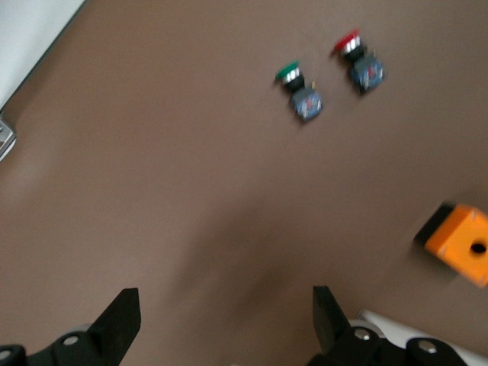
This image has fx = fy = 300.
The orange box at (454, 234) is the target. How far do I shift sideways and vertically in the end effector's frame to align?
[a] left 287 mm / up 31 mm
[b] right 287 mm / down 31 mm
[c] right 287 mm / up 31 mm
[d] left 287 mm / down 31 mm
b
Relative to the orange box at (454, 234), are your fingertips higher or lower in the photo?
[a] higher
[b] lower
b
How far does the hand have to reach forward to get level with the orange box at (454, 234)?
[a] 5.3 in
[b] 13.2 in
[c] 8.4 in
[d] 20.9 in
c
